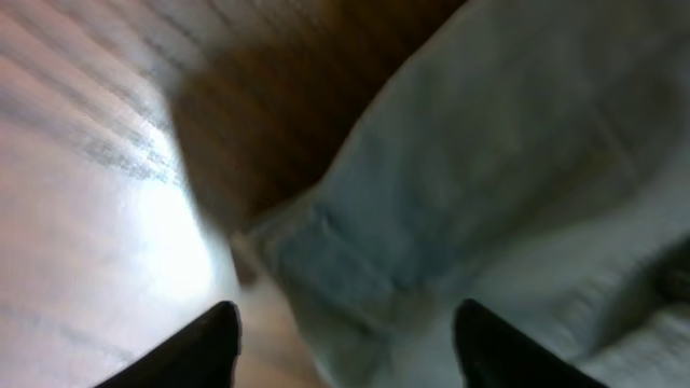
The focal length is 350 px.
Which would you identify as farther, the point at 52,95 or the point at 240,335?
the point at 240,335

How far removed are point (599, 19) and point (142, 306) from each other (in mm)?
138

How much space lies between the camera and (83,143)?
7.8cm

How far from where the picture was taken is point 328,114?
0.268 feet

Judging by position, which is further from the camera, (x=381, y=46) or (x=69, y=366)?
(x=69, y=366)

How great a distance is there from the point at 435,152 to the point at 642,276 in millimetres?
86

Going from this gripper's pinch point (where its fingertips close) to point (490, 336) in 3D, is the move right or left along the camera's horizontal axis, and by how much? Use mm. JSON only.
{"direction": "right", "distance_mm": 31}

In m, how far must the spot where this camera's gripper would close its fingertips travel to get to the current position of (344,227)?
0.03

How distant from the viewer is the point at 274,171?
0.09m

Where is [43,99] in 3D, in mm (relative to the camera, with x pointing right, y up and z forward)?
(-64, 20, 72)

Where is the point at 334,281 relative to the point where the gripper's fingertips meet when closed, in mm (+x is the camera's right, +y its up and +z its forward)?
(-3, 10, 2)

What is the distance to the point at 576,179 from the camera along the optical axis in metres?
0.09

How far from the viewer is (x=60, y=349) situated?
0.11 meters

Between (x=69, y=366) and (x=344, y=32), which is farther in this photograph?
(x=69, y=366)

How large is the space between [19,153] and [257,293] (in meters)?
0.07

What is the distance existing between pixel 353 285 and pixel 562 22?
0.08 meters

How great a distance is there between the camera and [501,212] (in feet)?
0.31

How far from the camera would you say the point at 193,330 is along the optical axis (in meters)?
0.07

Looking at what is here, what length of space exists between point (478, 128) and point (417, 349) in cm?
7.4

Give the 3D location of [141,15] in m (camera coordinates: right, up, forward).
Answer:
(-0.040, 0.035, 0.067)

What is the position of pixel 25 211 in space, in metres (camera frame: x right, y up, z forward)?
(-0.078, -0.004, 0.084)

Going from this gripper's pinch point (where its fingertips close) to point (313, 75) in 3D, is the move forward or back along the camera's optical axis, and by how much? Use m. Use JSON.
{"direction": "back", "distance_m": 0.018}

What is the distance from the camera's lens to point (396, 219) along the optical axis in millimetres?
90

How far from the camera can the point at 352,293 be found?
0.327 ft

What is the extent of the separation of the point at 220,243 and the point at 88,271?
3.7 cm
